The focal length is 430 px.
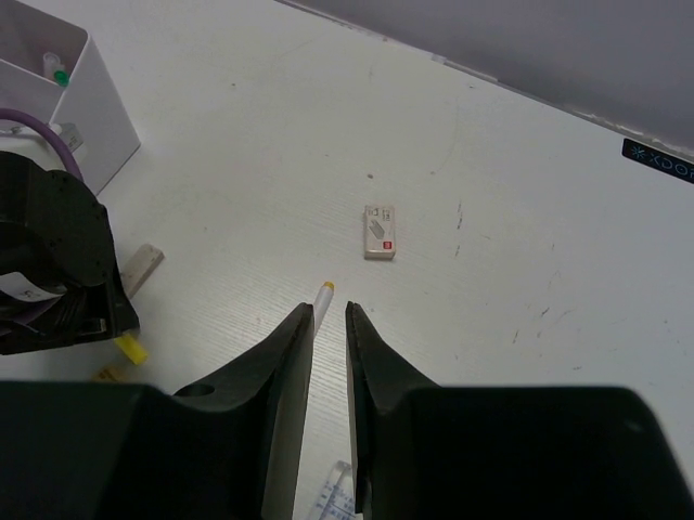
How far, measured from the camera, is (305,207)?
454 mm

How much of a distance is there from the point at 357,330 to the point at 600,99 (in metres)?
0.60

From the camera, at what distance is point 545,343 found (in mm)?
415

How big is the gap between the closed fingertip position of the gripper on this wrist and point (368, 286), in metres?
0.28

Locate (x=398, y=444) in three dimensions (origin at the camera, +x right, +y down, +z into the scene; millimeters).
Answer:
(4, 15, 35)

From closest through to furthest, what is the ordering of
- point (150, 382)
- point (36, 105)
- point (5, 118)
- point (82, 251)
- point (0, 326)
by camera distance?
point (82, 251), point (0, 326), point (5, 118), point (150, 382), point (36, 105)

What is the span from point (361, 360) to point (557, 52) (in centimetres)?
59.0

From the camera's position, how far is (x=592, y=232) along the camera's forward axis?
0.48 m

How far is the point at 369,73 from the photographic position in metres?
0.55

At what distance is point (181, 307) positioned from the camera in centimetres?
39.7

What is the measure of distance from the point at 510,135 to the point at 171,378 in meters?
0.47

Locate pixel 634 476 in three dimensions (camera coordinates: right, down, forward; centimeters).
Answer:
(2.1, 1.5, 3.0)

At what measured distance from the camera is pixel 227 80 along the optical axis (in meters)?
0.52

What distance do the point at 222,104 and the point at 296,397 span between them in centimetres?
47.9

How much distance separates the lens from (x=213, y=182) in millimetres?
457

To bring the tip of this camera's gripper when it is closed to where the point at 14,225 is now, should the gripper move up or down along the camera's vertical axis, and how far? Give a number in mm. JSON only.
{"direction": "up", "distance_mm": 33}

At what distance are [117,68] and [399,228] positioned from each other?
39.5 cm

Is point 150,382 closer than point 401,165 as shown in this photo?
Yes

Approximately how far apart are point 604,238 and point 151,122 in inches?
20.94

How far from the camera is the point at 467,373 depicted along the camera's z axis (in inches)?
15.59

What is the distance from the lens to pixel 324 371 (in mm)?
384

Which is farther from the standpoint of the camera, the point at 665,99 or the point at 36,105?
the point at 665,99

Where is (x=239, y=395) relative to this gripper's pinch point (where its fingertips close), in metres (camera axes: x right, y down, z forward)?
(-0.012, 0.005, -0.078)

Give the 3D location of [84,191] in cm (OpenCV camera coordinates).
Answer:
(-13.1, -3.8, 21.0)

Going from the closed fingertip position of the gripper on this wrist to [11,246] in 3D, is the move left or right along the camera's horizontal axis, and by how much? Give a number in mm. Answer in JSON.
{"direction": "left", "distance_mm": 133}

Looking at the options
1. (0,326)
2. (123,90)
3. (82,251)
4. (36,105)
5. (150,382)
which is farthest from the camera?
(123,90)

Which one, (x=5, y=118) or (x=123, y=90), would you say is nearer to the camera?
(x=5, y=118)
